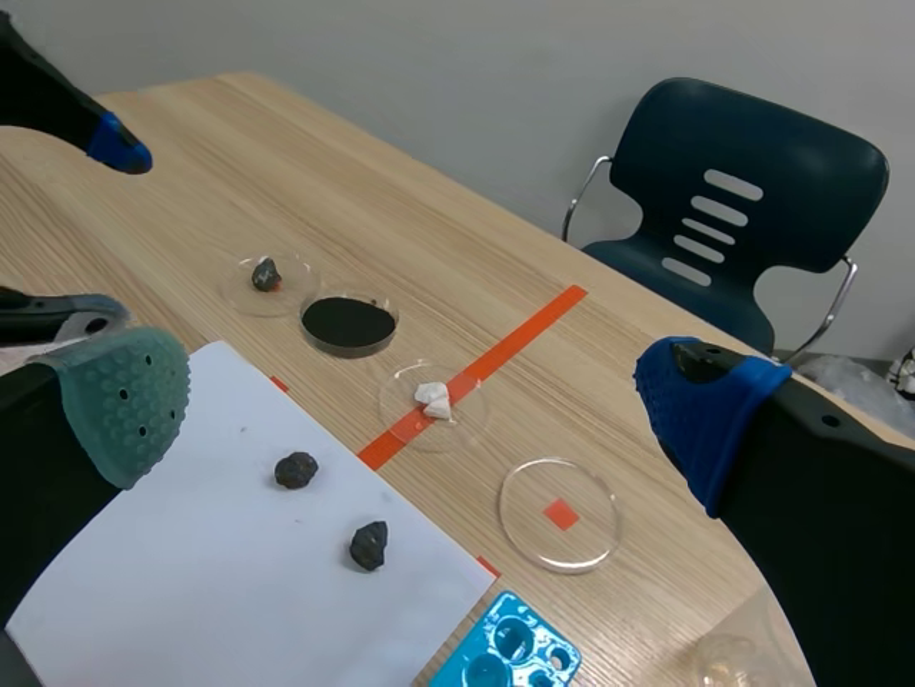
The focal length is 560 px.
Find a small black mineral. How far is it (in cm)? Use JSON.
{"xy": [369, 540], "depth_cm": 35.5}
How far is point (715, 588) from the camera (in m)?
0.391
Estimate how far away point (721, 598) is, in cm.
38.6
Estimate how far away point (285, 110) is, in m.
0.804
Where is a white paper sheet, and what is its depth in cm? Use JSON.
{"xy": [215, 576], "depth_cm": 34.1}
